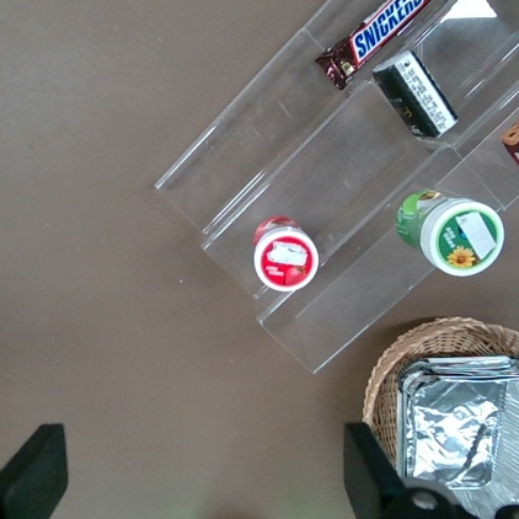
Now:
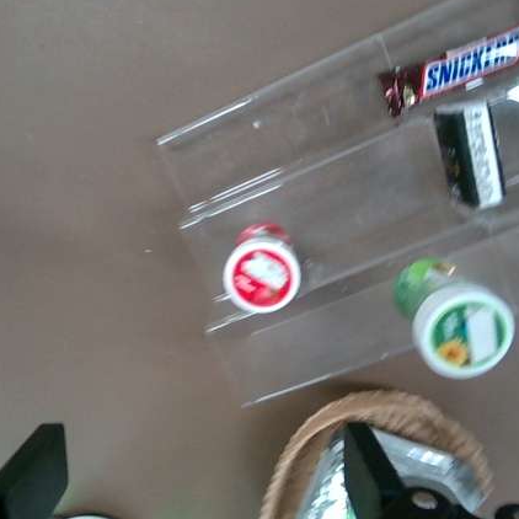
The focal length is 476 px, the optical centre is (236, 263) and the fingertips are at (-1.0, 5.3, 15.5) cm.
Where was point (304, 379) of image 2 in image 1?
[353, 333]
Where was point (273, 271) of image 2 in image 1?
[293, 252]
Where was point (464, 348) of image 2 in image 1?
[468, 251]
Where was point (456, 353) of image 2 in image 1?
[464, 257]
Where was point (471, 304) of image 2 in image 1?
[459, 214]
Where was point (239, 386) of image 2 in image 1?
[302, 361]
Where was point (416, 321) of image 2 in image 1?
[422, 245]
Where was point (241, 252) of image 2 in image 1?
[262, 248]
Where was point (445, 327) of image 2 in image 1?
[447, 240]
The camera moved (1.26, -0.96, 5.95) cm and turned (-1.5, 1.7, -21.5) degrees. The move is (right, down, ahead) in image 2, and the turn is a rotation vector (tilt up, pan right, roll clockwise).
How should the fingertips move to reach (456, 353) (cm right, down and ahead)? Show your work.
Match in image 1: (464, 257)
Lens distortion: small
Corrected for the turn = (464, 257) rotated by (1.5, -1.7, 21.5) degrees = (436, 325)
Disparity in y = 325 - 353 = -28 px
Pixels from centre = 325 - 263 = 62 px
Depth = (focal length * move down - pixels from centre * move ahead) / disparity = (476 * (-0.96) - 62 * 5.95) / (-28) = (-456.96 - 368.9) / (-28) = -825.86 / (-28) = 29.5 cm
Right of the camera ≈ 13.8 cm
Down from the camera ≈ 5.6 cm
From the fingertips = (right, down, depth) - fingertips = (13.8, 5.6, 29.5) - (-1.0, 5.3, 15.5) = (14.8, 0.3, 14.0) cm
Between the fingers? no
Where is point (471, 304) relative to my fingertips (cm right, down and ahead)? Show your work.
Match in image 1: (459, 214)
Lens distortion: small
Corrected for the turn = (459, 214) rotated by (1.5, -1.7, 21.5) degrees = (447, 284)
Disparity in x = 447 - 471 = -24 px
Pixels from centre = 447 - 236 = 211 px
Depth = (focal length * move right - pixels from centre * move ahead) / disparity = (476 * 1.26 - 211 * 5.95) / (-24) = (599.76 - 1255.45) / (-24) = -655.69 / (-24) = 27.3 cm
Right of the camera = (x - centre x) * depth / focal length = (471 - 236) * 27.3 / 476 = 13.5 cm
Down from the camera = (y - centre y) * depth / focal length = (304 - 263) * 27.3 / 476 = 2.4 cm
From the fingertips = (right, down, depth) - fingertips = (13.5, 2.4, 27.3) - (-1.0, 5.3, 15.5) = (14.5, -2.9, 11.8) cm
Between the fingers? no
